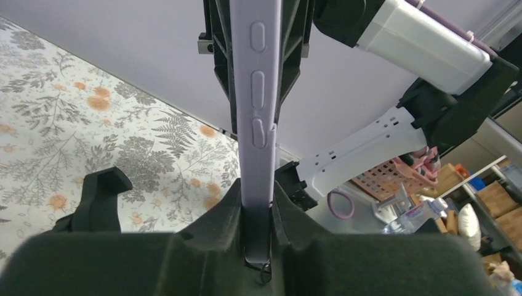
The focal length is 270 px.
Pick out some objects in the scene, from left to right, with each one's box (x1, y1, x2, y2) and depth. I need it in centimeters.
clear plastic bottle: [382, 198, 448, 234]; 74.9 cm
cardboard box: [432, 163, 464, 197]; 377.4 cm
cardboard box: [476, 181, 520, 218]; 325.1 cm

